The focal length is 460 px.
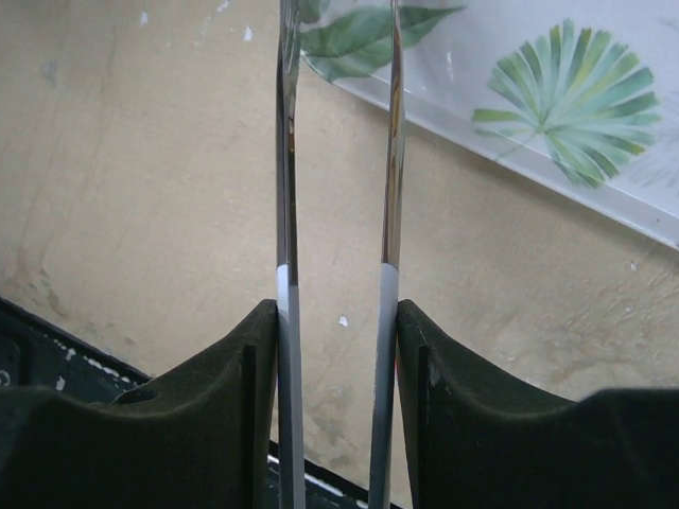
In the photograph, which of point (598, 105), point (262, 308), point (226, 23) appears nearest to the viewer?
point (262, 308)

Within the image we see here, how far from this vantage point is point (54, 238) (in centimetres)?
32.8

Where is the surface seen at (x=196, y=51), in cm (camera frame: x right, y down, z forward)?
(-8.1, -11.5, 26.0)

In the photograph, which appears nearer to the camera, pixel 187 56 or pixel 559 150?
pixel 559 150

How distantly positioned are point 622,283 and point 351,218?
133 millimetres

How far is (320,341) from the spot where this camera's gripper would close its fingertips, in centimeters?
12.3

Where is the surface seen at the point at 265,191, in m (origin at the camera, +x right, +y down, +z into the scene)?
(-0.042, -0.036, 0.262)

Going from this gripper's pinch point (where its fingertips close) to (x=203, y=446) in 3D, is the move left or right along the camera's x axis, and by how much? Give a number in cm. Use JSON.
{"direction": "left", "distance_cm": 1.8}

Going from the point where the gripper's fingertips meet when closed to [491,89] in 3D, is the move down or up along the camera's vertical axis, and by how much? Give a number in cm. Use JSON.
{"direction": "up", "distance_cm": 9.2}

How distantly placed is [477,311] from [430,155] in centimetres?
8.2

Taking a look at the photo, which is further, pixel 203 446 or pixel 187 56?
pixel 187 56

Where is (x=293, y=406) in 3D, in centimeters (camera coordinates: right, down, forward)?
(-1.4, 4.5, 13.3)

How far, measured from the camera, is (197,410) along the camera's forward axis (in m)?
0.06

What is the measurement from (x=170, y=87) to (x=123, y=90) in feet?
0.12

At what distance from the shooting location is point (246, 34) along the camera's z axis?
0.25 m

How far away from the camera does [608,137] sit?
0.19 meters

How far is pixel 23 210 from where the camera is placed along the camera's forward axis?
33.3 centimetres

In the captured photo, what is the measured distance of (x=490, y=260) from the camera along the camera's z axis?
0.23 m

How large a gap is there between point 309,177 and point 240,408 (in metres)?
0.18

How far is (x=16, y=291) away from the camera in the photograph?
353 millimetres

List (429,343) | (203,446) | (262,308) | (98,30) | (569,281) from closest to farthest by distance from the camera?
(203,446) < (429,343) < (262,308) < (569,281) < (98,30)

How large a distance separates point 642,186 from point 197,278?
0.797ft

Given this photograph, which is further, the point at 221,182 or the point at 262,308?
the point at 221,182

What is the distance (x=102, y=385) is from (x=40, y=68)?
0.731 feet

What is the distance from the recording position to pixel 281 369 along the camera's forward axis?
5.19 inches

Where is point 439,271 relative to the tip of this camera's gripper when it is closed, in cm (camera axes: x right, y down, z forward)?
(5.2, -0.9, 8.6)

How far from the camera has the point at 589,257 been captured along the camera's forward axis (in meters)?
0.21
